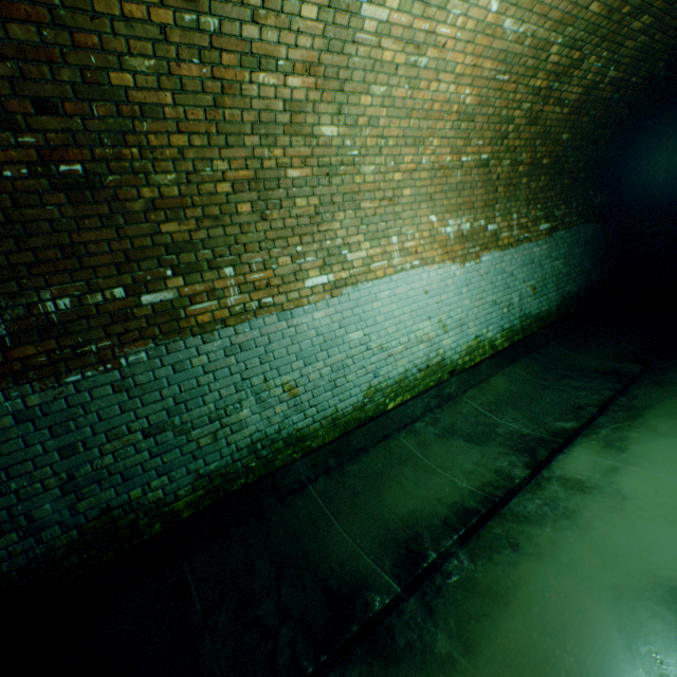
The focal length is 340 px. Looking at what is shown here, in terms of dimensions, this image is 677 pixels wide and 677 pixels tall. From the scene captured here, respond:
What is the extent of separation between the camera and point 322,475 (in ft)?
12.0

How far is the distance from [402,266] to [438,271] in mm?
692

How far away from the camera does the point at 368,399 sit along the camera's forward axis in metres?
4.20

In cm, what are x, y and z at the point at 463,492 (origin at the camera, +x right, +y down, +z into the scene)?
(123, 152, 333)

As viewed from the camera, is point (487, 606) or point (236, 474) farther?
point (236, 474)

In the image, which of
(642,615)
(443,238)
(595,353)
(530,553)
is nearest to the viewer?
(642,615)

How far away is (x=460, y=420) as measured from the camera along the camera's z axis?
14.5 feet

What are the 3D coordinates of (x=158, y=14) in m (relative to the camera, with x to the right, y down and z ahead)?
(-1.19, -2.13, 2.22)

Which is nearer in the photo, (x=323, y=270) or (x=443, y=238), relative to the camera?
(x=323, y=270)

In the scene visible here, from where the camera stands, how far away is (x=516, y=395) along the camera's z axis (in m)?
4.85

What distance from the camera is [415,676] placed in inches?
81.1

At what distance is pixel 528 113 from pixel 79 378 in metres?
6.51

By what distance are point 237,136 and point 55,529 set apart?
138 inches

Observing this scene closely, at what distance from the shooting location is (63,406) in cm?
263

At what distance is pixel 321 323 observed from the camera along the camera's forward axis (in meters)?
3.84

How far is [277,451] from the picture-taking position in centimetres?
357

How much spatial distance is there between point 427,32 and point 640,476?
4.68 m

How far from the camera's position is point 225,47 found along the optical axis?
8.34 feet

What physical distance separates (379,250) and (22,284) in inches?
134

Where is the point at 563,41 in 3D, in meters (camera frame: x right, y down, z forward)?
(2.84, -3.75, 4.28)

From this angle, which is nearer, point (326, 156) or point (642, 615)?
point (642, 615)

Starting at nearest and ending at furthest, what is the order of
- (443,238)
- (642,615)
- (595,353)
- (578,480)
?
(642,615) < (578,480) < (443,238) < (595,353)

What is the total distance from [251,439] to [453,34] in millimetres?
4589
